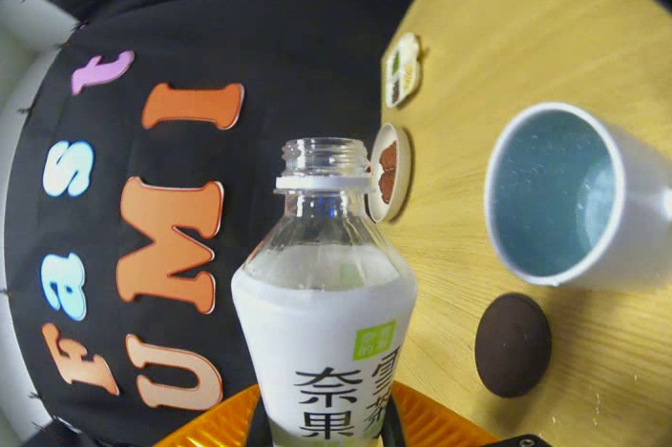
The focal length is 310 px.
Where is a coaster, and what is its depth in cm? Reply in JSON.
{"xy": [513, 345], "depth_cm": 18.3}
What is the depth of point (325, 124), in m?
0.669
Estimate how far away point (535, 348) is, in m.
0.160
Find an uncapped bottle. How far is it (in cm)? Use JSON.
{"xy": [325, 315], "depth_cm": 7.7}
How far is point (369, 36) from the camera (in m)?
0.665
